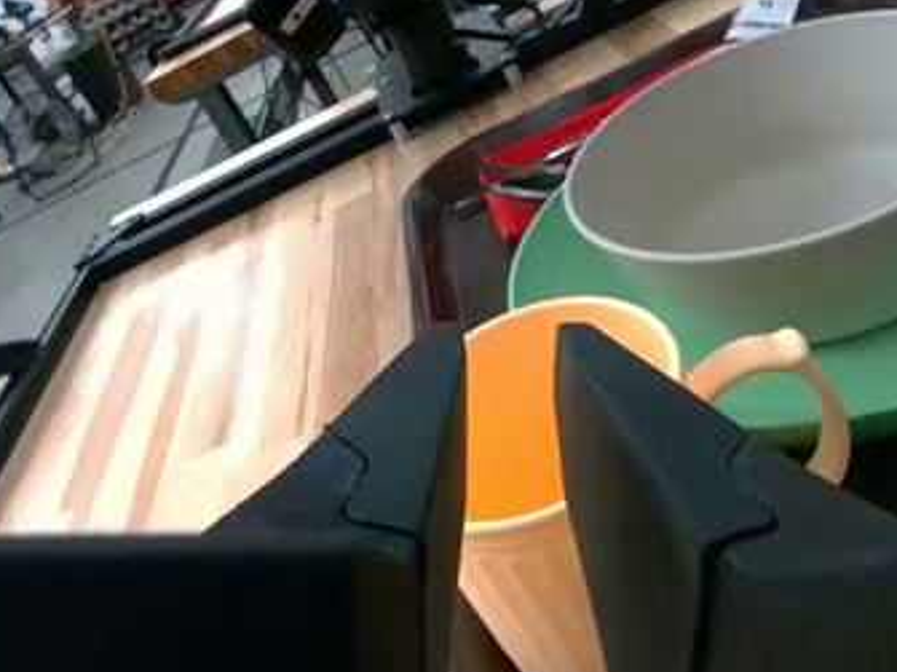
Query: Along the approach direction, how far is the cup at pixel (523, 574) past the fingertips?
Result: about 6.8 cm
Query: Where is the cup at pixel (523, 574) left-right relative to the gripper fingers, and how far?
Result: right: 0.9 cm
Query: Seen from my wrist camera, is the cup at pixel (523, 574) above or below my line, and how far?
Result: down: 9.4 cm
